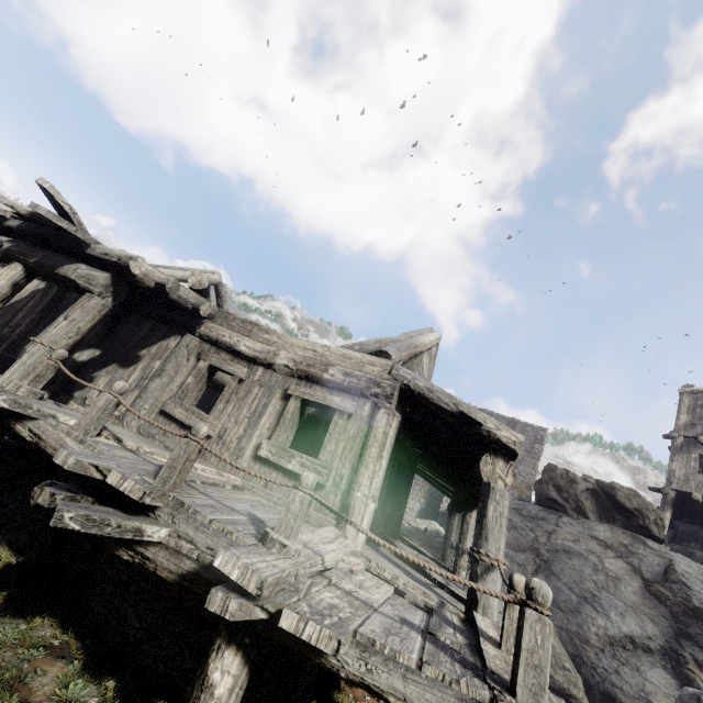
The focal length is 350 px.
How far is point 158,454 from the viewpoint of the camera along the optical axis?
16.8 feet

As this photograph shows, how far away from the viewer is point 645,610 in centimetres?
1055

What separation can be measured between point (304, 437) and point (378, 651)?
20.3 ft

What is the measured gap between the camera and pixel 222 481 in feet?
17.7

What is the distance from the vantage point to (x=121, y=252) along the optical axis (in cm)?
589

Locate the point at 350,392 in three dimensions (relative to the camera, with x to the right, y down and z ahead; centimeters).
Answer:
(-1, 75, 641)

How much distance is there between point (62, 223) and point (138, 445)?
3.78 m

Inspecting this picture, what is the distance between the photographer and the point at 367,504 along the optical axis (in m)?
5.38

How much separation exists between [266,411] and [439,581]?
432 centimetres

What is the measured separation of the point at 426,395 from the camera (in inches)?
241

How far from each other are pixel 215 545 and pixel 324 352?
162 inches

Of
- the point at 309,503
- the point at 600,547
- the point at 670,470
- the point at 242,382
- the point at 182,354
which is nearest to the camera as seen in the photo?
the point at 309,503

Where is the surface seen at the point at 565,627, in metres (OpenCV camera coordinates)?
(6.72, 8.69, 11.05)

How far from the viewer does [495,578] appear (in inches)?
187

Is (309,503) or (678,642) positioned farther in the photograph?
(678,642)

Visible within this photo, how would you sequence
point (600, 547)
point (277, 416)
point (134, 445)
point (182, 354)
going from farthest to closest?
point (600, 547) > point (182, 354) > point (277, 416) > point (134, 445)

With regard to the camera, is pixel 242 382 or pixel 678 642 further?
pixel 678 642

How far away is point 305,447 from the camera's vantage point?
28.7ft

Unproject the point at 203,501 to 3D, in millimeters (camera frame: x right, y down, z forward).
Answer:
(-1683, 1708, 4004)

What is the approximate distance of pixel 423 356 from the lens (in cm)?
998

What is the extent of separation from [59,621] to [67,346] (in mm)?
4012

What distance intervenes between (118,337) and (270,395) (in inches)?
170

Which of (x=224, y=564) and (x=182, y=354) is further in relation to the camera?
(x=182, y=354)
